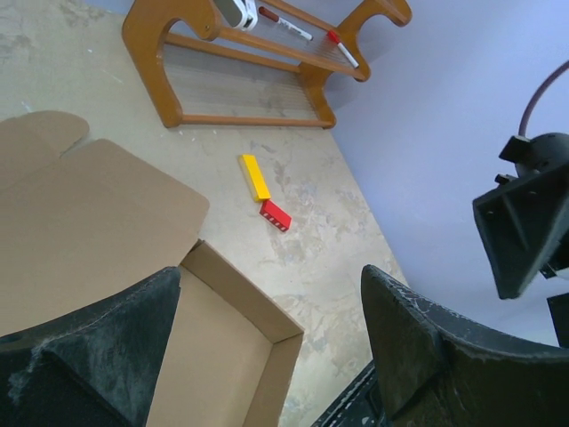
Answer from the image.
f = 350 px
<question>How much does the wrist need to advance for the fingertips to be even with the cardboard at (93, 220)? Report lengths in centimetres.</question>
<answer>~16.2 cm</answer>
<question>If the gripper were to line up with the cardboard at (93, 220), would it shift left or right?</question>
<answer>left</answer>
